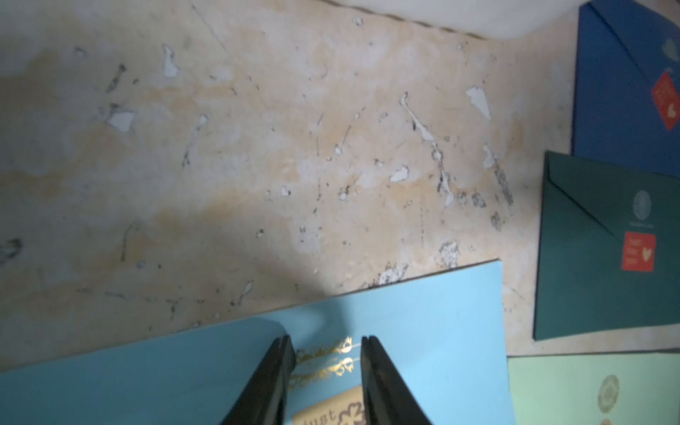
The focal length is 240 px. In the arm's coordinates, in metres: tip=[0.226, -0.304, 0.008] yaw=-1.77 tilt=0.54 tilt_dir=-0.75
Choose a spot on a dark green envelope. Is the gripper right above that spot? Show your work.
Dark green envelope: pixel (603, 201)
Where the gripper would land: (330, 347)
Gap right in the picture ≈ 0.172 m
Gap up in the picture ≈ 0.055 m
Picture right, in the arm's axes = (cos(yaw), sin(yaw)) = (cos(-1.77), sin(-1.77)) = (-0.198, -0.980)
Picture up, in the arm's axes = (-sin(yaw), cos(yaw)) = (0.980, -0.198)
Move = gap right × picture right + gap up × picture up = 0.172 × (-0.198, -0.980) + 0.055 × (0.980, -0.198) = (0.020, -0.179) m
Target = tip + move = (0.226, -0.304) + (0.020, -0.179) = (0.246, -0.483) m
Distance to move = √(0.020² + (-0.179)²) = 0.180 m
Lined up (within 0.02 m)? 0.180 ≥ 0.02, so no
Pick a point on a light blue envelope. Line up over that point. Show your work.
Light blue envelope: pixel (175, 378)
Where the gripper would land: (330, 347)
Gap right in the picture ≈ -0.055 m
Gap up in the picture ≈ -0.001 m
Picture right, in the arm's axes = (cos(yaw), sin(yaw)) = (cos(-1.77), sin(-1.77)) = (-0.198, -0.980)
Picture up, in the arm's axes = (-sin(yaw), cos(yaw)) = (0.980, -0.198)
Move = gap right × picture right + gap up × picture up = -0.055 × (-0.198, -0.980) + (-0.001) × (0.980, -0.198) = (0.010, 0.054) m
Target = tip + move = (0.226, -0.304) + (0.010, 0.054) = (0.236, -0.250) m
Distance to move = √(0.010² + 0.054²) = 0.055 m
Already lined up (within 0.02 m)? 0.055 ≥ 0.02, so no
